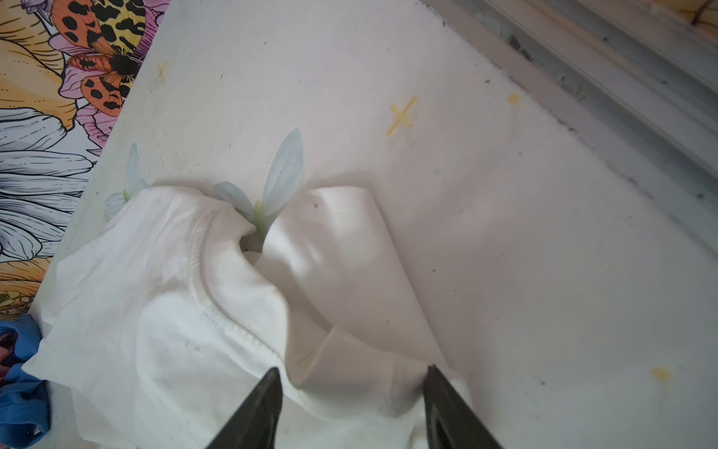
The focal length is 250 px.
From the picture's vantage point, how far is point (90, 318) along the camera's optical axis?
24.1 cm

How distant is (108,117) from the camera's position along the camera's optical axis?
0.36 metres

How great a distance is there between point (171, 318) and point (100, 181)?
14.14 inches

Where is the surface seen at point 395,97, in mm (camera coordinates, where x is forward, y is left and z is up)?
(145, -25, 75)

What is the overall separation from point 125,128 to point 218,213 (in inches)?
10.80

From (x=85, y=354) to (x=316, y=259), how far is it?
0.27m

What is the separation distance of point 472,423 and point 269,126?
0.20 m

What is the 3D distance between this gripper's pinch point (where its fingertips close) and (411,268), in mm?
62

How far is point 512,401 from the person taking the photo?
11.0 cm

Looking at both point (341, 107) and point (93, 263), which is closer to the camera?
point (341, 107)

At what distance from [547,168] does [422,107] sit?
6.6cm

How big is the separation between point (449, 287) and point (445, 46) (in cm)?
11.9

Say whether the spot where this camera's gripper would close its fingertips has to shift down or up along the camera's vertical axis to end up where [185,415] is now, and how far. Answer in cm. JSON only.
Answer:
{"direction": "down", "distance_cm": 3.8}

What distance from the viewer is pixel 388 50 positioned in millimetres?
149

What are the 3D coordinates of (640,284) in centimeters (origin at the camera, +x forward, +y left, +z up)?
(9.3, -10.7, -1.7)

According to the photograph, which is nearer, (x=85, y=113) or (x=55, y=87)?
(x=55, y=87)

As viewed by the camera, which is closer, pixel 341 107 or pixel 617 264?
pixel 617 264

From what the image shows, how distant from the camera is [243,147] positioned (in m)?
0.21

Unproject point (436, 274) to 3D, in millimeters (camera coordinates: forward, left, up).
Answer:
(128, -43, -19)

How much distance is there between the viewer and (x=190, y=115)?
0.25 meters

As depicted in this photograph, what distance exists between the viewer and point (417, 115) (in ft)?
0.45

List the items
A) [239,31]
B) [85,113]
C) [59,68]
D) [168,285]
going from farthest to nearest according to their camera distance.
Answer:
1. [85,113]
2. [59,68]
3. [239,31]
4. [168,285]

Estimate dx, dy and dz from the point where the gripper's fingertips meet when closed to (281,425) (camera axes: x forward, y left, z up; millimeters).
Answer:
(28, 33, -36)

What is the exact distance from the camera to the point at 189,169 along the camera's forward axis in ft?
0.81

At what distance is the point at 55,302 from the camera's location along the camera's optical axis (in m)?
0.27

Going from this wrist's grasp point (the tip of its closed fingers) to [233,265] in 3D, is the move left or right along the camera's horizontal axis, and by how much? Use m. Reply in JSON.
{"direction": "left", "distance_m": 0.061}

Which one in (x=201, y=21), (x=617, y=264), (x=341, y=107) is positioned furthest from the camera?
(x=201, y=21)
